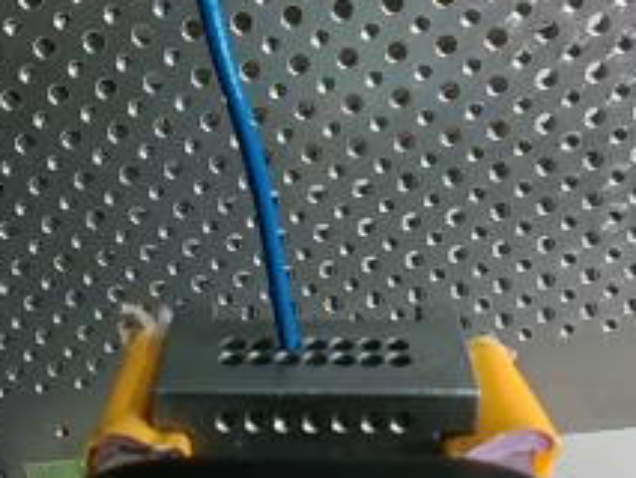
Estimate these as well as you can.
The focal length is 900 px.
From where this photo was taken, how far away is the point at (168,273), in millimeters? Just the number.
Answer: 415
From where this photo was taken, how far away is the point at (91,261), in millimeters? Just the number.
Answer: 412
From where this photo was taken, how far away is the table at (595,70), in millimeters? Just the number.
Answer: 374
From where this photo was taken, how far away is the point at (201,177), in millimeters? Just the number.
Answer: 391
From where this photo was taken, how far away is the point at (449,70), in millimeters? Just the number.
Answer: 368
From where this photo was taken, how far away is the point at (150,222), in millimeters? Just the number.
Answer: 402
